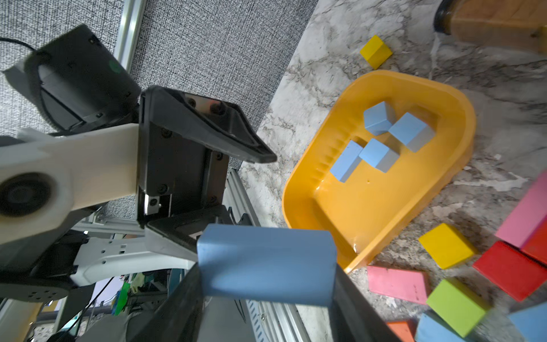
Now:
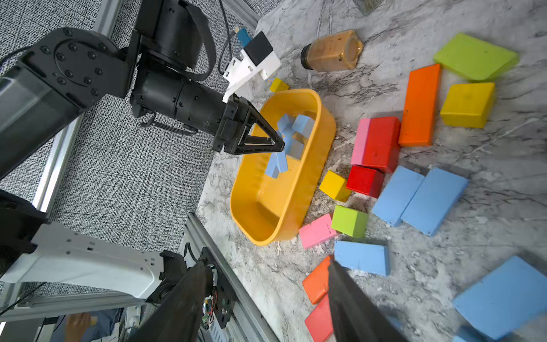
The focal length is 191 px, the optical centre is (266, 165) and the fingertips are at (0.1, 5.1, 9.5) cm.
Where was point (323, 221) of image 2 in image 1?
[410, 278]
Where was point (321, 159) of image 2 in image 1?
[432, 196]
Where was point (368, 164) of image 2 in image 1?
[532, 254]
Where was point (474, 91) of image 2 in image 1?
out of view
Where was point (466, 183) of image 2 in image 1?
out of view
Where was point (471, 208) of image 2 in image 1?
out of view
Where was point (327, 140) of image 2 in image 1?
[453, 173]
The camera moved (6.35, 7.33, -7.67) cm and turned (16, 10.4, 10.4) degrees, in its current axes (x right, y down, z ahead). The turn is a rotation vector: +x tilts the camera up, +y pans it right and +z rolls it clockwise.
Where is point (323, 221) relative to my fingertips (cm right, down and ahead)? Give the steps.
Same point in image 1: (410, 278)
Lens distortion: small
With the camera's turn undone = (410, 278) rotated by (-16, -10.4, -10.4) degrees = (407, 313)
Disparity in y = 313 - 221 = 92 px
Pixels from centre = 313 - 165 = 148 px
Depth = (focal length * move down - pixels from centre * move ahead) / disparity = (191 * 7.33 - 148 * (-7.67)) / 92 = (1400.03 - (-1135.16)) / 92 = 2535.19 / 92 = 27.6 cm
Right of the camera ≈ 8.2 cm
Down from the camera ≈ 7.4 cm
From the fingertips = (right, down, depth) - fingertips = (8.2, 7.4, 27.6) - (0.1, 5.1, 9.5) = (8.1, 2.3, 18.1) cm
Between the fingers? no
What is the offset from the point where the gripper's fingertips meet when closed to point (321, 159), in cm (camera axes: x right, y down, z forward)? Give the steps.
Same point in image 1: (432, 196)
Lens distortion: small
With the camera's turn undone = (432, 196) rotated by (-16, -10.4, -10.4) degrees = (394, 220)
Disparity in x = 394 - 321 = 73 px
Pixels from centre = 394 - 266 = 128 px
Depth = (focal length * move right - pixels from centre * move ahead) / disparity = (191 * 6.35 - 128 * (-7.67)) / 73 = (1212.85 - (-981.76)) / 73 = 2194.61 / 73 = 30.1 cm
Right of the camera = (x - centre x) * depth / focal length = (321 - 266) * 30.1 / 191 = 8.7 cm
Down from the camera = (y - centre y) * depth / focal length = (159 - 165) * 30.1 / 191 = -0.9 cm
From the fingertips = (right, down, depth) - fingertips = (8.7, -0.9, 30.1) - (0.1, 5.1, 9.5) = (8.6, -6.0, 20.6) cm
Between the fingers? no
